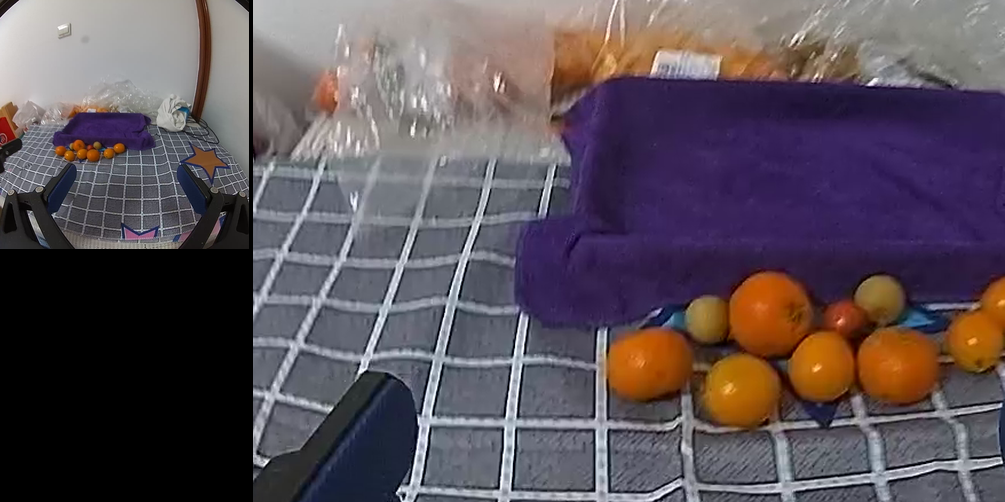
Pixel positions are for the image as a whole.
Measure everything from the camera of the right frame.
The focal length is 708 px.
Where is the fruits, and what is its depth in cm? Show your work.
Location: (814, 339)
Edge pixels: (820, 329), (820, 404)
Apparent span = 404 - 329 = 75 px
Actual span ≈ 3.7 cm
Distance from the camera = focal length × actual span / apparent span = 708 × 3.7 / 75 = 34.9 cm
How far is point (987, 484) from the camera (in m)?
0.29
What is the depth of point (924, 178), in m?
0.50
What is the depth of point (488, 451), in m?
0.29
